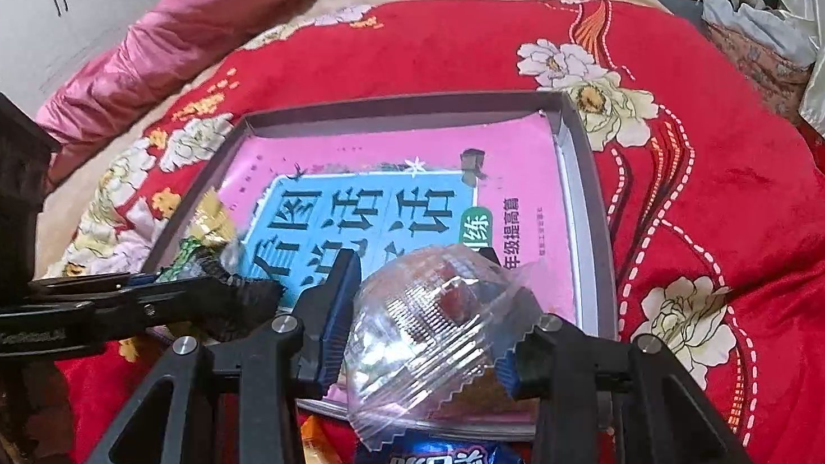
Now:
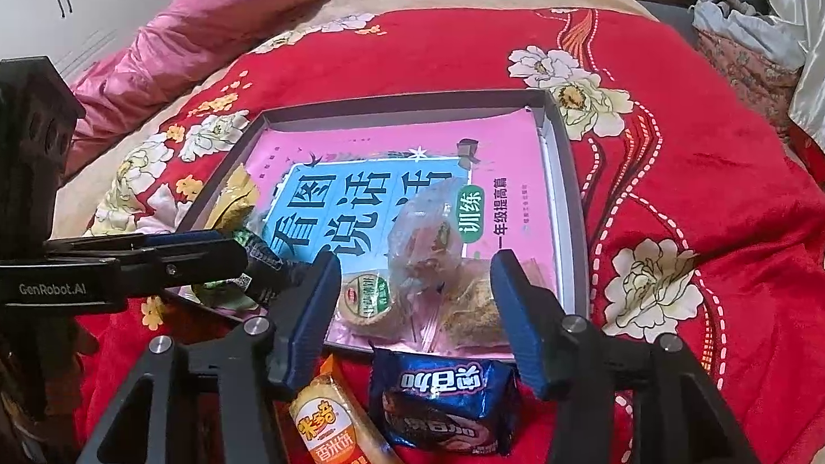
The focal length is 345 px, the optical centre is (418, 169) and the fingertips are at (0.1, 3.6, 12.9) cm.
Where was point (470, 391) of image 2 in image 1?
out of view
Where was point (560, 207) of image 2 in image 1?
[581, 234]
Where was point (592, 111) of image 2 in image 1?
[614, 115]
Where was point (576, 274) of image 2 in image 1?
[601, 317]
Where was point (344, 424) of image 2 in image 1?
out of view
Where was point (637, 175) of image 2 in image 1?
[670, 197]
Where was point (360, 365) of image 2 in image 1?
[345, 428]
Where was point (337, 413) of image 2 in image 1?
out of view
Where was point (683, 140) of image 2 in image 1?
[714, 153]
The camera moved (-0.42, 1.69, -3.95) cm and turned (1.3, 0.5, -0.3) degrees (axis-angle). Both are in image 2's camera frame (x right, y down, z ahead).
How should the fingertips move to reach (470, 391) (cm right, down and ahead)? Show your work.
Same point in image 1: out of view, so can't triangulate
Estimated depth ≈ 11.8 cm
Right of the camera ≈ 2.1 cm
Down from the camera ≈ 9.1 cm
From the fingertips = (right, down, depth) - fingertips = (2.1, 9.1, 11.8) - (0.1, 3.6, 12.9) = (2.0, 5.5, -1.1) cm
Between the fingers? no
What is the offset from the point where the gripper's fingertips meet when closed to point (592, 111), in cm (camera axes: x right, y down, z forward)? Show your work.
Same point in image 1: (614, 115)
Lens distortion: too large to triangulate
Estimated depth ≈ 29.0 cm
Right of the camera ≈ 16.3 cm
Down from the camera ≈ -5.4 cm
From the fingertips = (right, down, depth) - fingertips = (16.3, -5.4, 29.0) - (0.1, 3.6, 12.9) = (16.2, -9.0, 16.1) cm
Between the fingers? no
